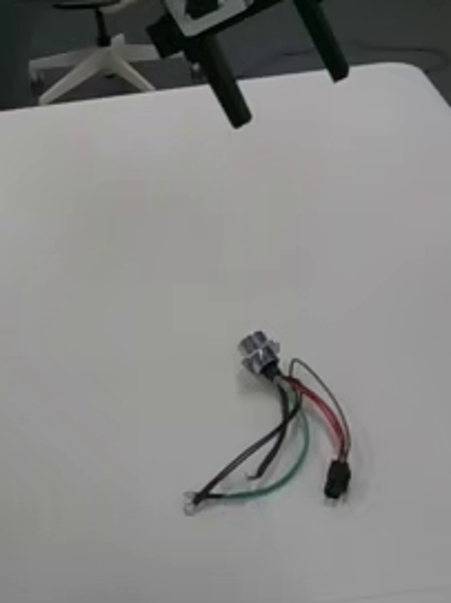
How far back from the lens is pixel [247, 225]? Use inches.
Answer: 37.9 in
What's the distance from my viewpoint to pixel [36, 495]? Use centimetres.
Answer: 67.7 cm
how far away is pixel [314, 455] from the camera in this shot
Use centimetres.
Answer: 68.1 cm
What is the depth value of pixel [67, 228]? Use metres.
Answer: 1.000 m
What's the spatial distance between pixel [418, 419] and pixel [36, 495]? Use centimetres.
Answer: 30.0 cm
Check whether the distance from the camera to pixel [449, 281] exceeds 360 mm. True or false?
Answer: true
